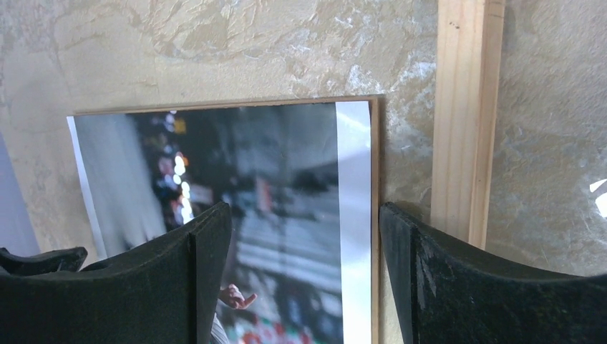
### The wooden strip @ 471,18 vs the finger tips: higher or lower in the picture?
higher

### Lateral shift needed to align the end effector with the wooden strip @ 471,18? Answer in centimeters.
right: 5.4

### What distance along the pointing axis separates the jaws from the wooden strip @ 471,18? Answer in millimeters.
21

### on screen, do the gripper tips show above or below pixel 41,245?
above

